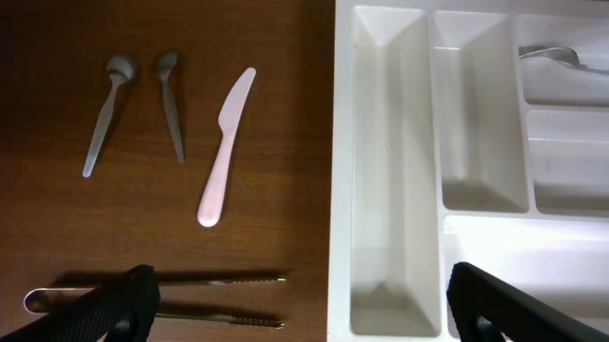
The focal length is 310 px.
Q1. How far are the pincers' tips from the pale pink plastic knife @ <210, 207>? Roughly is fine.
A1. ~9 in.

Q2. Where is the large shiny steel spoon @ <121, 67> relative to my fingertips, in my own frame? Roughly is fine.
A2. 8 in to the left, 1 in up, 11 in forward.

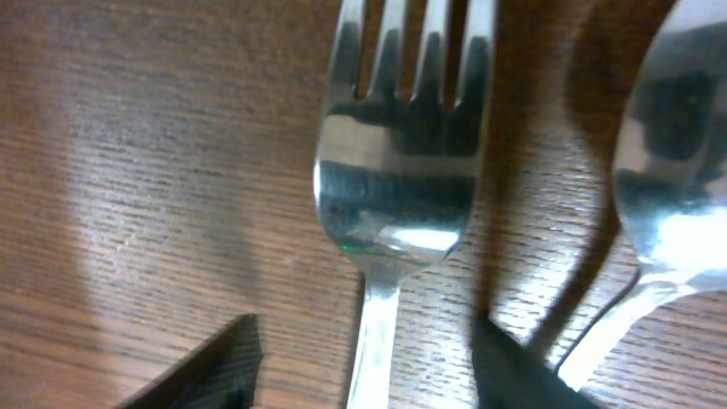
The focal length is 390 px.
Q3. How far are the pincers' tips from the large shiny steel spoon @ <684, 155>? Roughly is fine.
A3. ~3 in.

